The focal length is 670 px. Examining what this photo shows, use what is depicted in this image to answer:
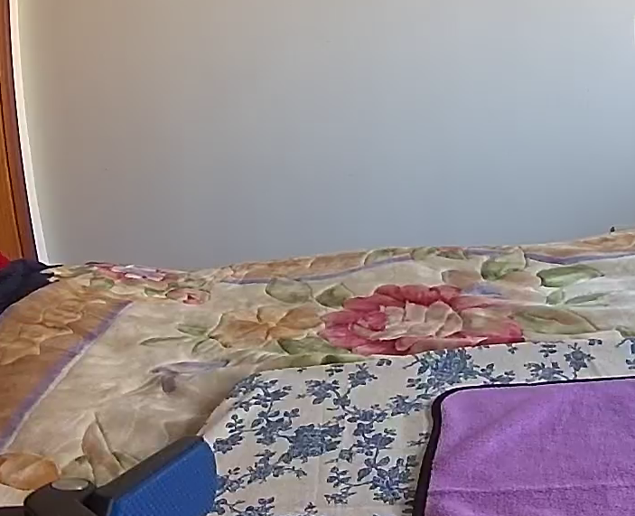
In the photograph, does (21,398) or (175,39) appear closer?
(21,398)

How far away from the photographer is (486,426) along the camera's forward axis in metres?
0.52

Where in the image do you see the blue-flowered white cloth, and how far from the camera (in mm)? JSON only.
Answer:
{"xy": [321, 436], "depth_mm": 557}

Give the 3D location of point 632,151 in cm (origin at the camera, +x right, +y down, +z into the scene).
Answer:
(85.0, -30.1, 168.1)

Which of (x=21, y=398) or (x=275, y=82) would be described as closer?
(x=21, y=398)

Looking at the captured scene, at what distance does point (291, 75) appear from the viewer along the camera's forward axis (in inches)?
70.40

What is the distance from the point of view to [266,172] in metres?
1.87

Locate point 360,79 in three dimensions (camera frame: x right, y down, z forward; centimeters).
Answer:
(10.7, -47.6, 176.3)

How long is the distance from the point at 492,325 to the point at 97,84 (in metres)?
1.50

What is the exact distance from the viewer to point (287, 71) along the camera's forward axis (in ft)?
5.87

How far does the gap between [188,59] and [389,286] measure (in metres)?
1.13

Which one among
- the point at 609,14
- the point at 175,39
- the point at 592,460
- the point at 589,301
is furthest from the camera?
the point at 175,39

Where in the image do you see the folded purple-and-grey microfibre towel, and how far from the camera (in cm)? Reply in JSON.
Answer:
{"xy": [587, 477], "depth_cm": 42.4}

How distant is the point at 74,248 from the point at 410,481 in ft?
5.84

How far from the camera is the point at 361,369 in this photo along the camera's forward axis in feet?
2.25

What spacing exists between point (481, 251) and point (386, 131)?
0.79 meters

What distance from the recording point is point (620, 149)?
1.69 metres

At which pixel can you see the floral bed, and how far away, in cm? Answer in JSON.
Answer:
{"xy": [69, 347], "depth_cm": 80.2}

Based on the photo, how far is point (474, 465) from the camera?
468 millimetres

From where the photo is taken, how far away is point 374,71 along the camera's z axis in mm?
1752
